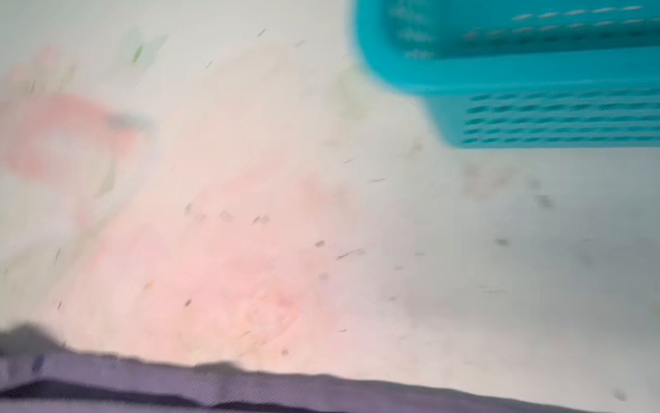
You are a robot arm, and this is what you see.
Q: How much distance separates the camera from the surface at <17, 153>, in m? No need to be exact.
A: 0.35 m.
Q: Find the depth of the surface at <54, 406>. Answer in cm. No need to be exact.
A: 25 cm.
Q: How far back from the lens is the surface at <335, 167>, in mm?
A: 277 mm.
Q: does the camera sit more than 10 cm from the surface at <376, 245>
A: Yes.
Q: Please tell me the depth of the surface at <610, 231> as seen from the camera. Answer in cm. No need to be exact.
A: 23 cm.
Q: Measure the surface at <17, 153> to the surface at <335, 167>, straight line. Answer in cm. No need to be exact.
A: 28 cm.
